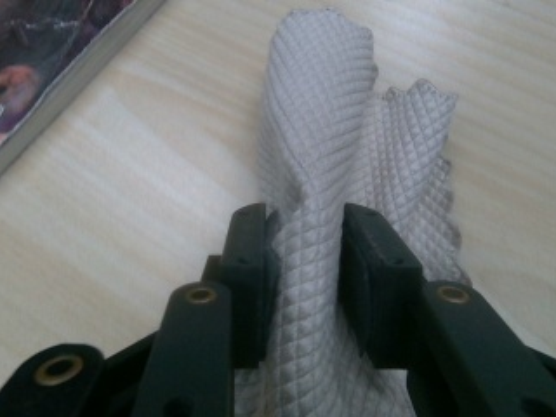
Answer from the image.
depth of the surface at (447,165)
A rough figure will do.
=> 12 centimetres.
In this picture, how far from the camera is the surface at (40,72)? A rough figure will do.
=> 13 centimetres.
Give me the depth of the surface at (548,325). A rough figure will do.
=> 12 centimetres.
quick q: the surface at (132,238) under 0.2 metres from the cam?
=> Yes.
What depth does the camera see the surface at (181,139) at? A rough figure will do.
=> 13 centimetres.
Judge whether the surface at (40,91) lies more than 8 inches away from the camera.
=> No.
